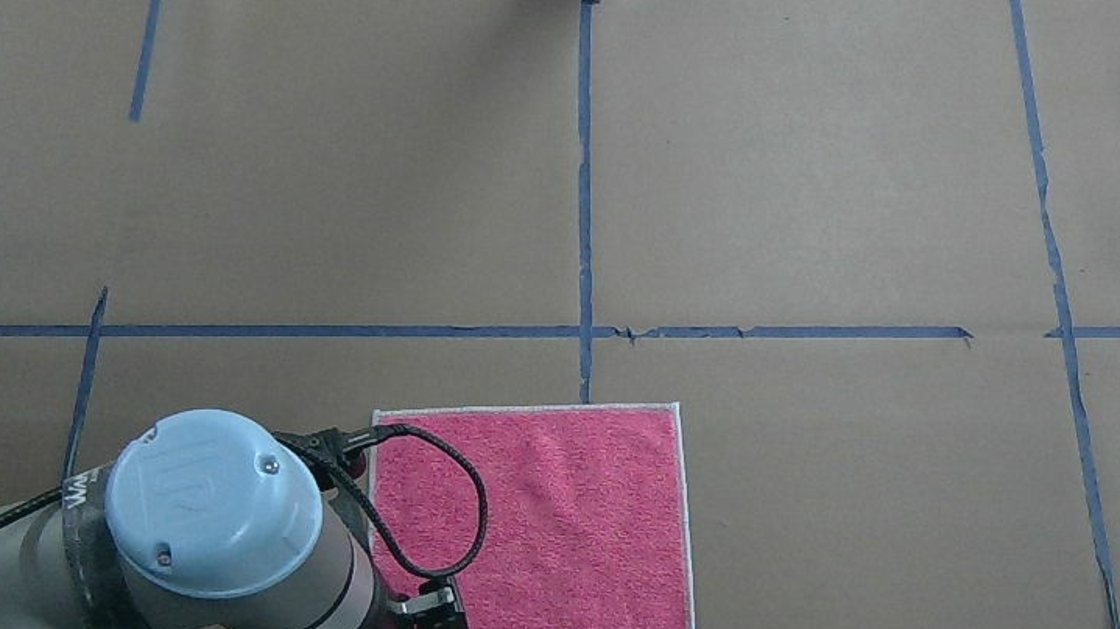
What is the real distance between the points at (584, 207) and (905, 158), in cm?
29.0
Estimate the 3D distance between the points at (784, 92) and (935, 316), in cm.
25.5
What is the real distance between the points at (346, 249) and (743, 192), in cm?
34.5
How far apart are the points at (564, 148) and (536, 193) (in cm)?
5.5
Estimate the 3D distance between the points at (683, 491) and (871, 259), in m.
0.269
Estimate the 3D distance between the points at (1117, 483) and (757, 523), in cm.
28.5
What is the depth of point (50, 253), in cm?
92.5
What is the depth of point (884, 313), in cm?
90.3
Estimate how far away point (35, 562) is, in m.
0.449
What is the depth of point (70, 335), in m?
0.893
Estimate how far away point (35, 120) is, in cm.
97.3
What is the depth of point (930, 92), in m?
0.983
